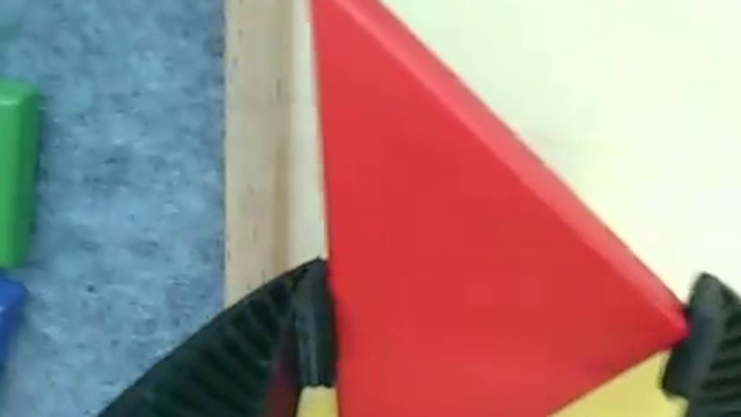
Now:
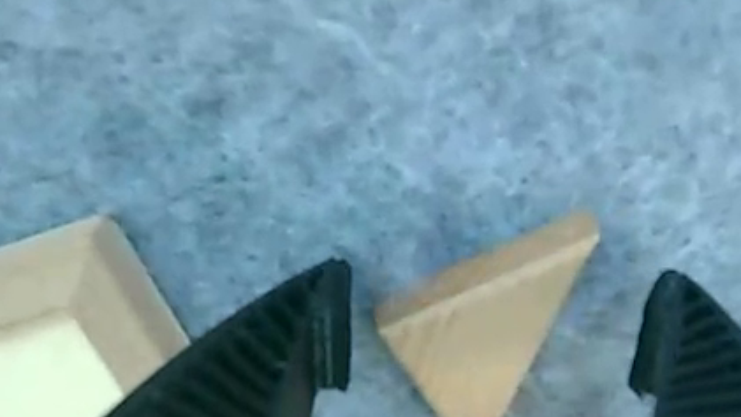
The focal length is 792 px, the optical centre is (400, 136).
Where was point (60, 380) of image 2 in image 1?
out of view
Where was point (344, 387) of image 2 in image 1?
on the gripper
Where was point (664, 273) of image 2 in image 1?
on the gripper
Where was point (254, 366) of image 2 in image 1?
on the gripper
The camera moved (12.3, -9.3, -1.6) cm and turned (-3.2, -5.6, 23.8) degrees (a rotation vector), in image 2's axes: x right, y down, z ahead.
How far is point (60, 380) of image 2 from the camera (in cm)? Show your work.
Same point in image 1: out of view, so can't triangulate
Depth by eye ≈ 13.3 cm
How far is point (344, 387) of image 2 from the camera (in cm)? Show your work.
Same point in image 1: it moves with the camera, so can't triangulate
Depth by eye ≈ 11.4 cm
